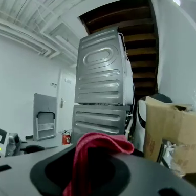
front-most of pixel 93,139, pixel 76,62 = Pixel 93,139.
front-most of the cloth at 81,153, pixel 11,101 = The cloth at 81,153.
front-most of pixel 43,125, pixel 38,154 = Pixel 38,154.
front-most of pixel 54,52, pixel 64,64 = Pixel 54,52.
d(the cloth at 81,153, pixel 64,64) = 297cm.
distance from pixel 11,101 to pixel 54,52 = 162cm.
